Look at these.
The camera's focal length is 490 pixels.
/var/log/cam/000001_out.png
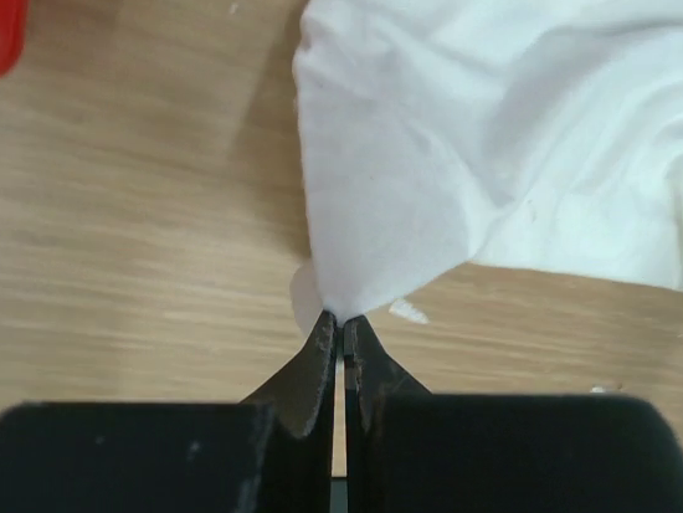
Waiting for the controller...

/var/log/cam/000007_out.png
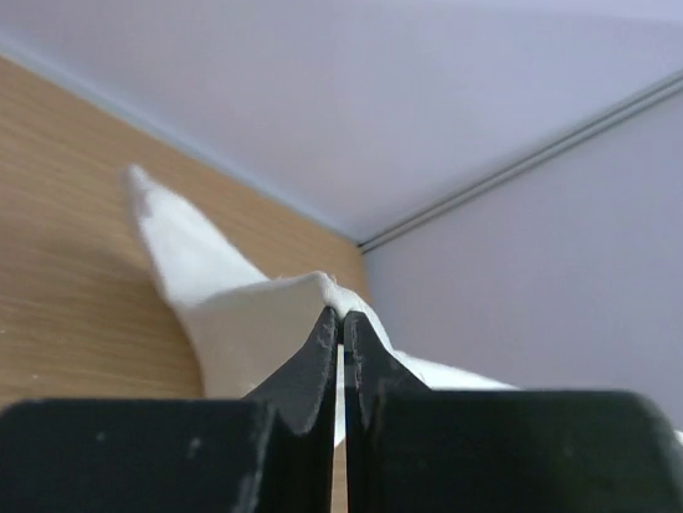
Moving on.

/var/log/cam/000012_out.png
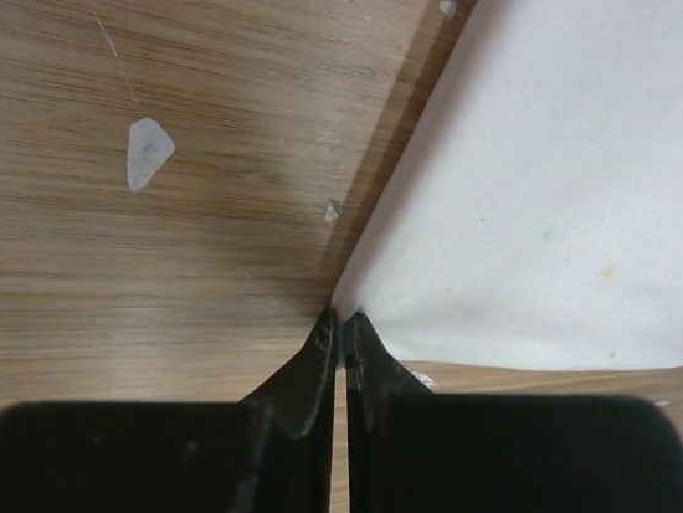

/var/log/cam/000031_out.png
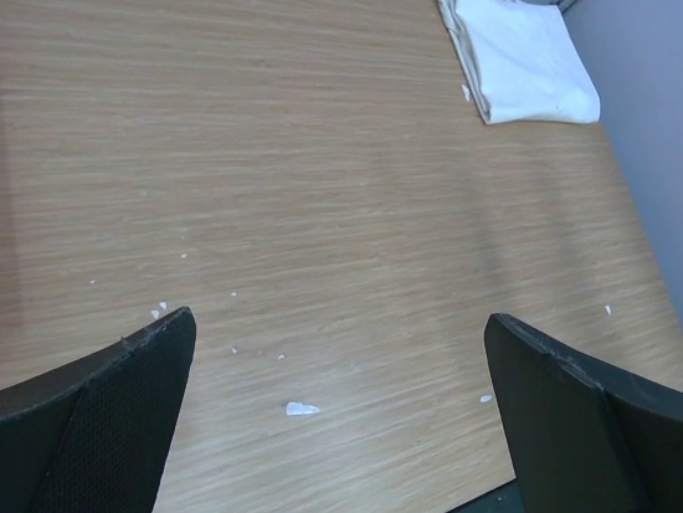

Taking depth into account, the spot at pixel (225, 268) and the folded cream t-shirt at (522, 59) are 0.582 m apart.
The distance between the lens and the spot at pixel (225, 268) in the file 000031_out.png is 0.482 m.
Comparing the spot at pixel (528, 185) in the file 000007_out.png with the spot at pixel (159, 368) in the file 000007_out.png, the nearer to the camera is the spot at pixel (159, 368) in the file 000007_out.png.
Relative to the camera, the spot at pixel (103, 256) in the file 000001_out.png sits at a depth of 0.280 m.
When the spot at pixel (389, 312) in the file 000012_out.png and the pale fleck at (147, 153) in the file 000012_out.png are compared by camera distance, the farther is the spot at pixel (389, 312) in the file 000012_out.png.
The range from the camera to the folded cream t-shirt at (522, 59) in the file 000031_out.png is 0.758 m.
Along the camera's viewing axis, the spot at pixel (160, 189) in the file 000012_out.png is 0.108 m out.
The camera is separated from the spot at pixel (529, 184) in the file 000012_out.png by 0.138 m.
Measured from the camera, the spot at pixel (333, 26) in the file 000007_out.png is 0.727 m away.
